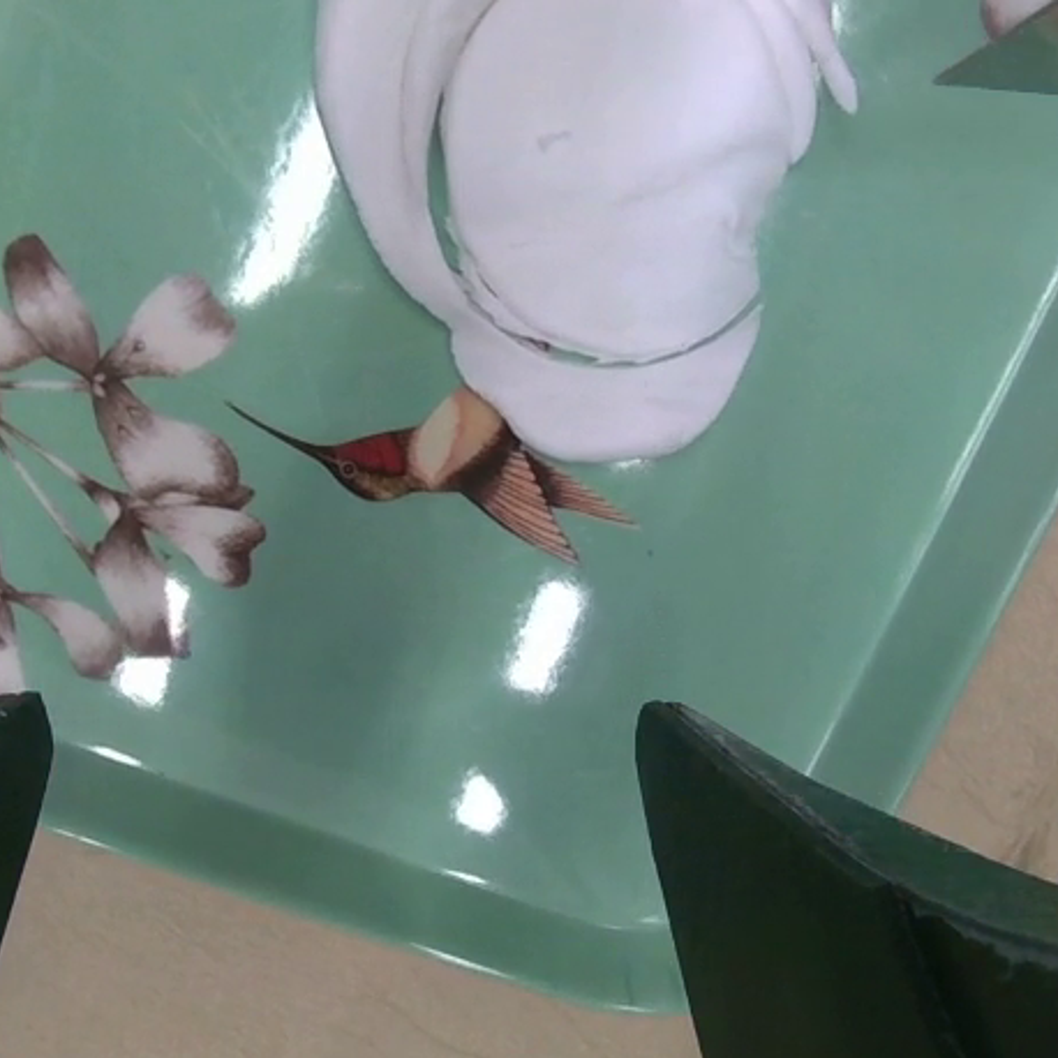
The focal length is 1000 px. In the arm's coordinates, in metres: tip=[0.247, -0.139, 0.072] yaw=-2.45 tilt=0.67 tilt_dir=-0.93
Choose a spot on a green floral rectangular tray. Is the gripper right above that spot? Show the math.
Green floral rectangular tray: pixel (40, 209)
Where the gripper would land: (340, 630)
Error right in the picture ≈ -0.055 m
Error up in the picture ≈ 0.082 m
Picture right, in the arm's axes = (cos(yaw), sin(yaw)) = (cos(-2.45), sin(-2.45)) = (-0.770, -0.638)
Picture up, in the arm's axes = (-sin(yaw), cos(yaw)) = (0.638, -0.770)
Move = error right · picture right + error up · picture up = -0.055 · (-0.770, -0.638) + 0.082 · (0.638, -0.770) = (0.095, -0.028) m
Goal = tip + move = (0.247, -0.139) + (0.095, -0.028) = (0.342, -0.167) m
Distance to move = √(0.095² + (-0.028)²) = 0.099 m
Lined up (within 0.02 m)? 0.099 ≥ 0.02, so no
